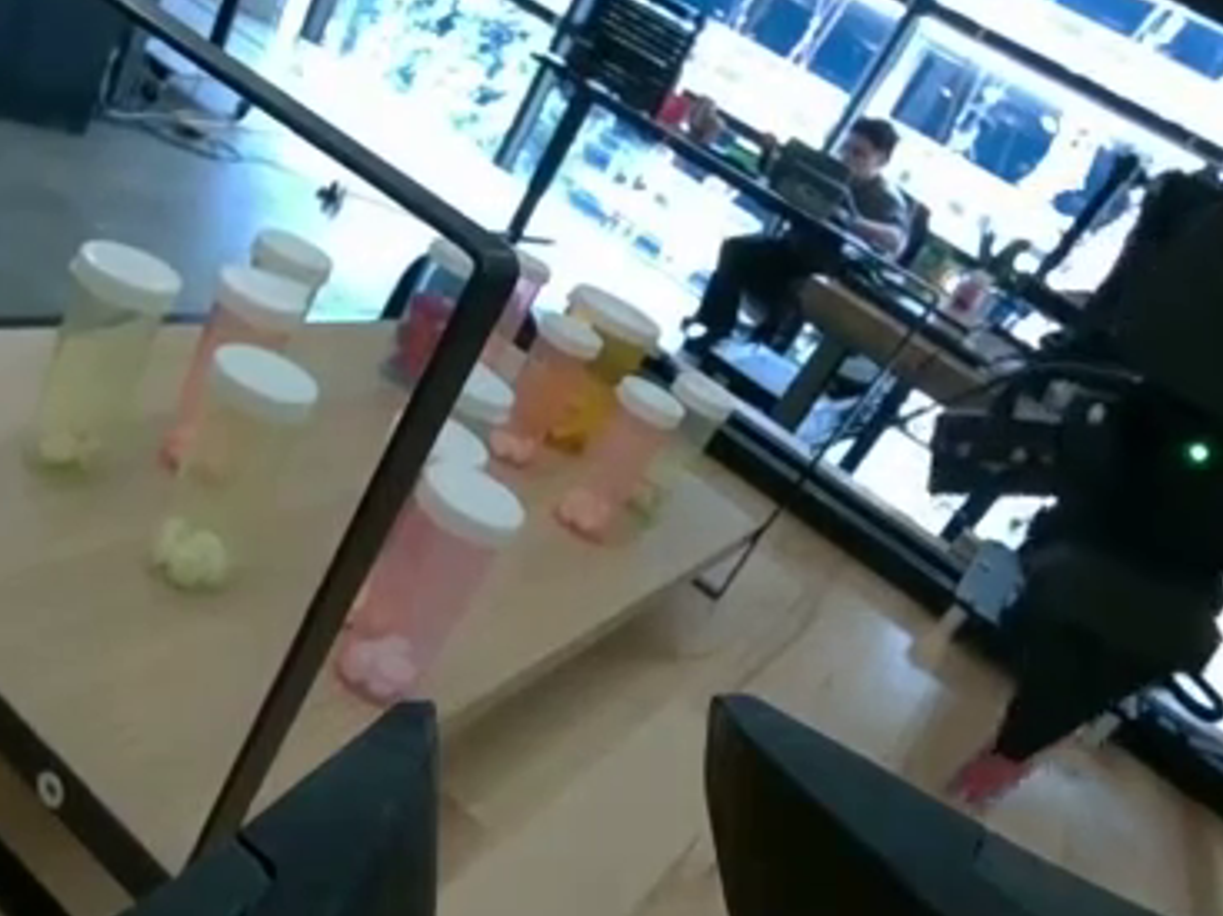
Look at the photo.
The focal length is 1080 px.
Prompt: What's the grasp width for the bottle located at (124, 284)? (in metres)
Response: 0.02

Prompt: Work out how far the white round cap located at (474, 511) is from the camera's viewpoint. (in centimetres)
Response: 26

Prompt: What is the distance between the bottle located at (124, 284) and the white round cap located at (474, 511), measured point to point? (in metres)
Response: 0.11

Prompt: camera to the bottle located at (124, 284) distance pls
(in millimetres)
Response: 281

